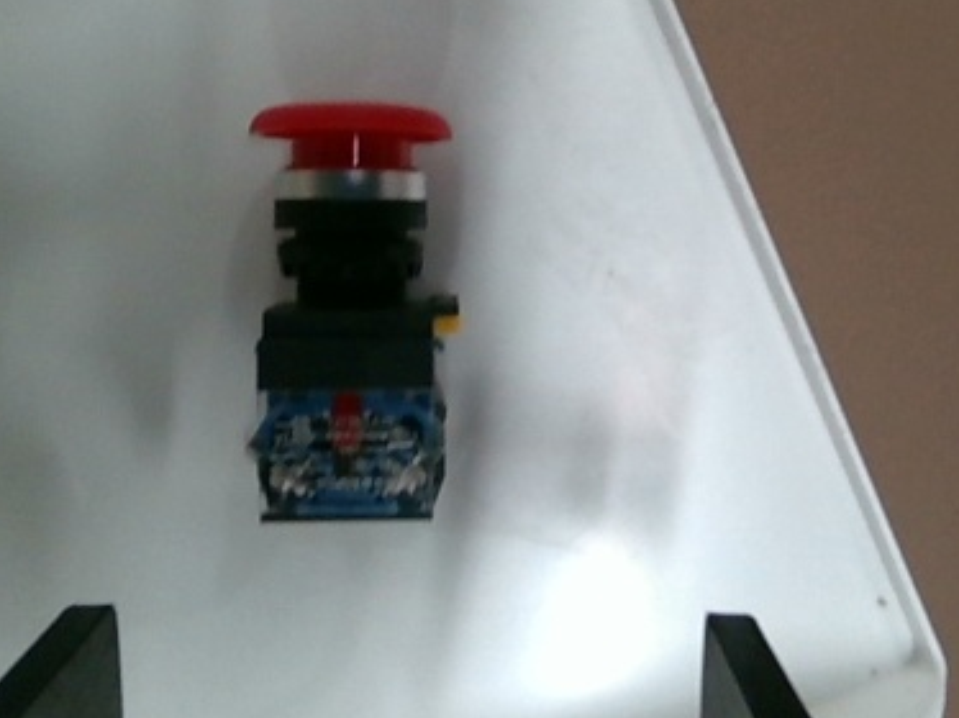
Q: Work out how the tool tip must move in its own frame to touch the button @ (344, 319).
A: Left: 1.5 cm; up: 4.9 cm; forward: 2.6 cm
